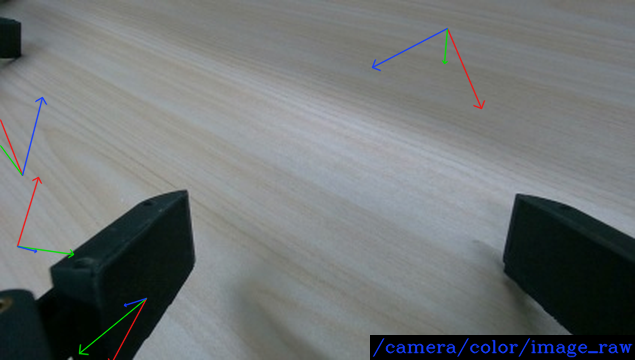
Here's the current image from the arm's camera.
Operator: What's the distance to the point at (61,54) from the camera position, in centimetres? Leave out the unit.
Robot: 20.2
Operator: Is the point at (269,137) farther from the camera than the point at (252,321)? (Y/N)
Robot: Y
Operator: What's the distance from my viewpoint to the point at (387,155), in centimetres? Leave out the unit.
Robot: 12.6
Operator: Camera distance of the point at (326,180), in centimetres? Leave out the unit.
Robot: 12.4
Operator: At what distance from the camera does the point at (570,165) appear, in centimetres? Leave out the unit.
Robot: 11.1
